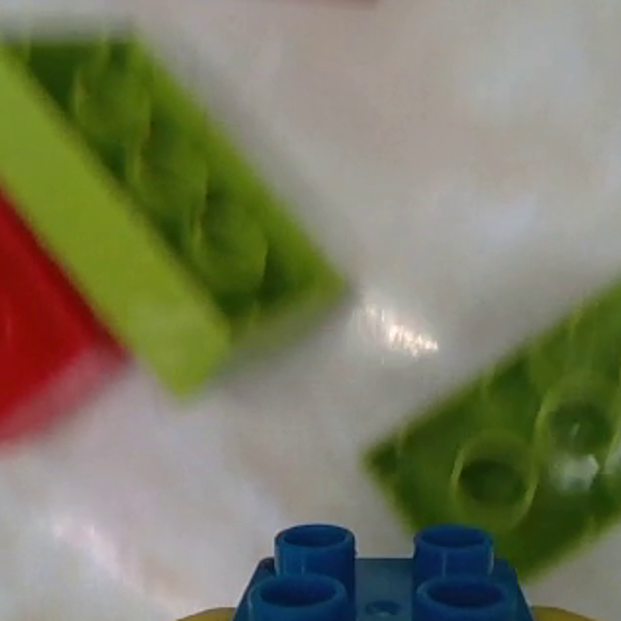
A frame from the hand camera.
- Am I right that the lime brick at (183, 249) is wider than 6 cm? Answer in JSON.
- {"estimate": false}
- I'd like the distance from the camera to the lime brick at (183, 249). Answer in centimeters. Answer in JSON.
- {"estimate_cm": 12.3}
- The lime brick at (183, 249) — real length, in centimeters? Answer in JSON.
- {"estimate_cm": 6.4}
